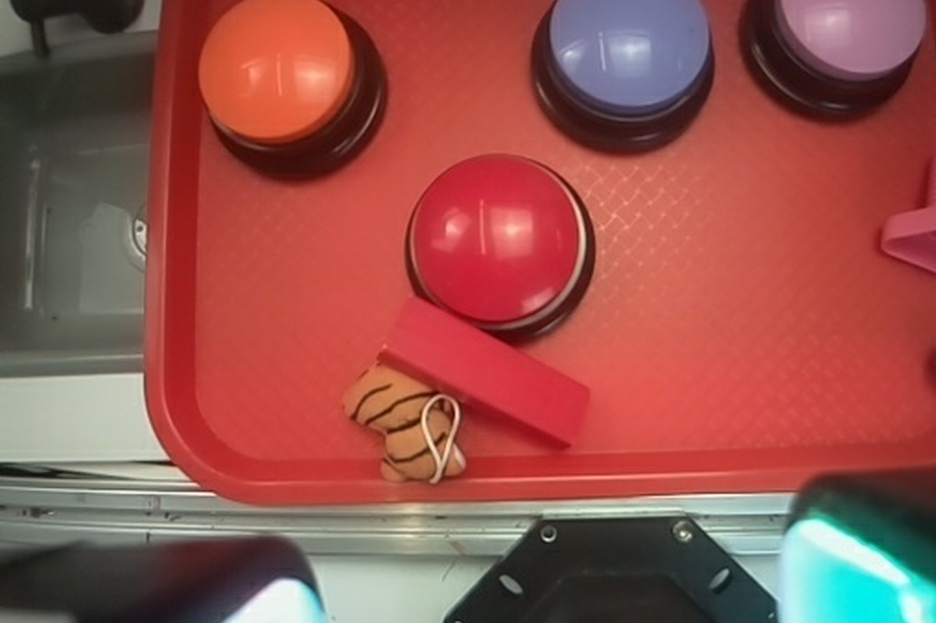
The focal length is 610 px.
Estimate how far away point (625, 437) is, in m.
0.289
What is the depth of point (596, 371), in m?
0.290
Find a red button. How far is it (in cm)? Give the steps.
Position in the image: (496, 238)
Edge pixels: (418, 199), (584, 283)
Apparent size = √((584 - 418)² + (283 - 199)²) = 186 px
Actual size ≈ 8.1 cm
Depth = focal length × actual size / apparent size = 610 × 8.1 / 186 = 26.6 cm
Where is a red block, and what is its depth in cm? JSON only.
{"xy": [485, 375], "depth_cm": 26.1}
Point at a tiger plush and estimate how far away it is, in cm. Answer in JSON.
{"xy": [406, 424], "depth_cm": 25.9}
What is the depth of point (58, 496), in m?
0.284
